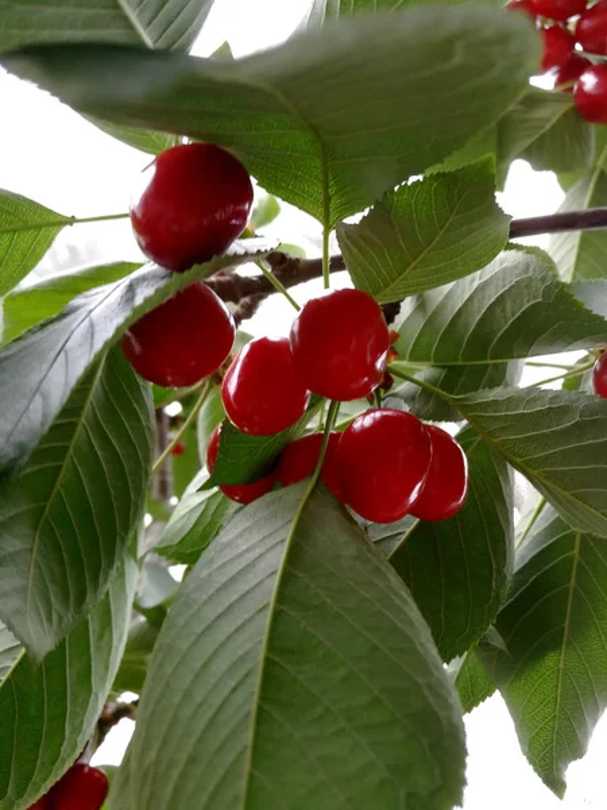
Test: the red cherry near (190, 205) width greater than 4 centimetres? Nope.
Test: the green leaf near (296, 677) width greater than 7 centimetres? Nope.
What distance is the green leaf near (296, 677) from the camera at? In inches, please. About 7.5 inches from the camera.
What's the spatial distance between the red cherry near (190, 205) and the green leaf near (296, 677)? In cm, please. approx 7.7 centimetres
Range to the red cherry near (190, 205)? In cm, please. 19.4 centimetres from the camera.
